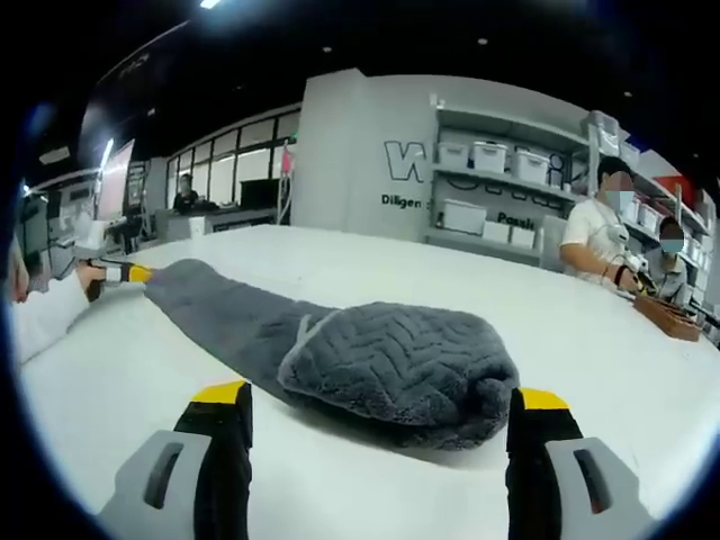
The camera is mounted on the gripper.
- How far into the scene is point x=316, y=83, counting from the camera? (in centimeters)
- Its depth is about 221.9cm.
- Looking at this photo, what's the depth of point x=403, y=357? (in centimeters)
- Somewhere near 16.4cm.
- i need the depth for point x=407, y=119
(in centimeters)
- About 220.6cm.
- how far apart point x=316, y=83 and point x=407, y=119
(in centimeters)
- Somewhere around 132.7cm.
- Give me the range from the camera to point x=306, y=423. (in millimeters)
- Somewhere near 147mm.
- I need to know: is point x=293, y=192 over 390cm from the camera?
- no
